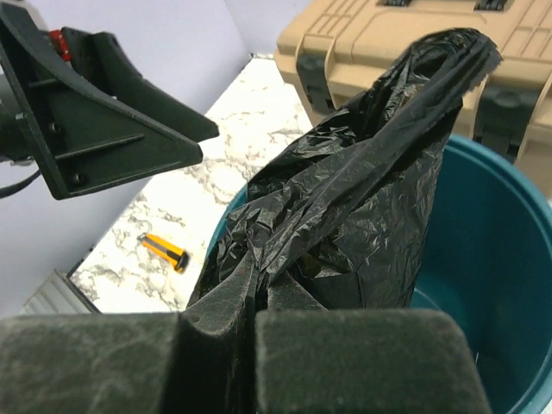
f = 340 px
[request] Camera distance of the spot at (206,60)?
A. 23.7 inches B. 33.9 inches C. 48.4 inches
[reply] B
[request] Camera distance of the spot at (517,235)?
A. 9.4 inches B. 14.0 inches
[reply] A
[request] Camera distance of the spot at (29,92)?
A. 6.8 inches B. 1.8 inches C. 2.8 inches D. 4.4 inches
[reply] A
